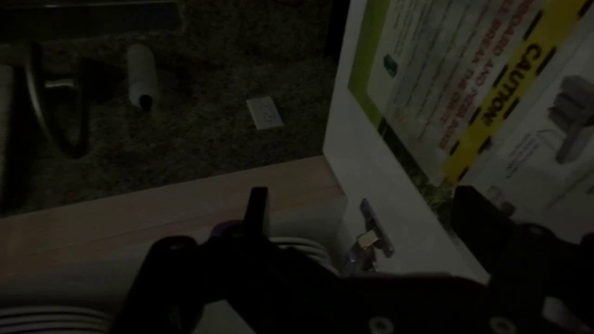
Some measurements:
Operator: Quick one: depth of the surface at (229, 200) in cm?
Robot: 38.9 cm
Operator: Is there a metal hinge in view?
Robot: yes
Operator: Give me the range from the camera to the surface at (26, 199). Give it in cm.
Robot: 65.7 cm
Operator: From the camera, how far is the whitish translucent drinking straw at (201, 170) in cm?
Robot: not visible
